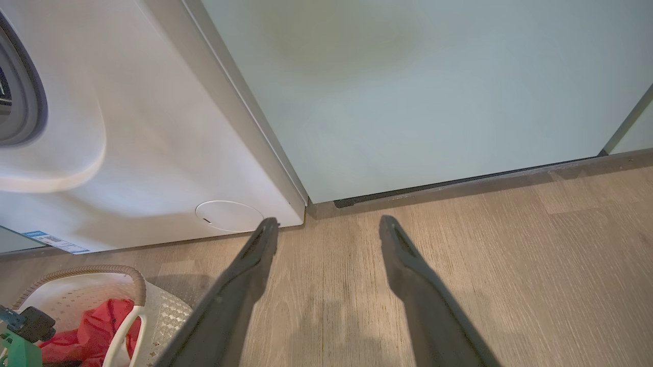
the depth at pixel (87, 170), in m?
The depth is 0.335 m.

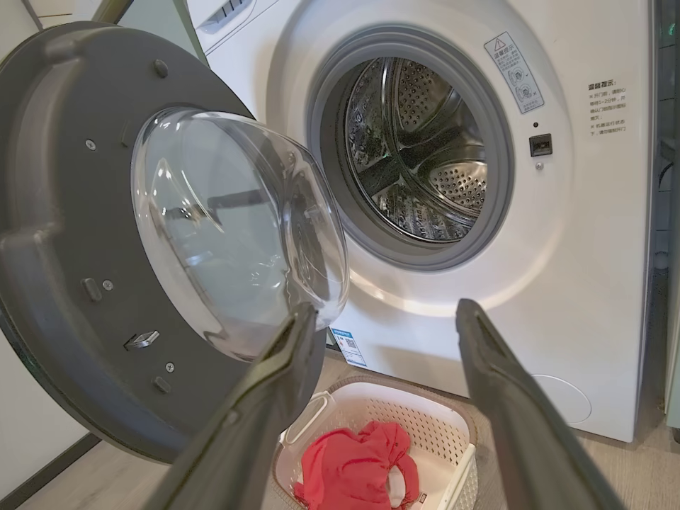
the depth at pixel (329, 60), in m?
The depth is 0.468 m.

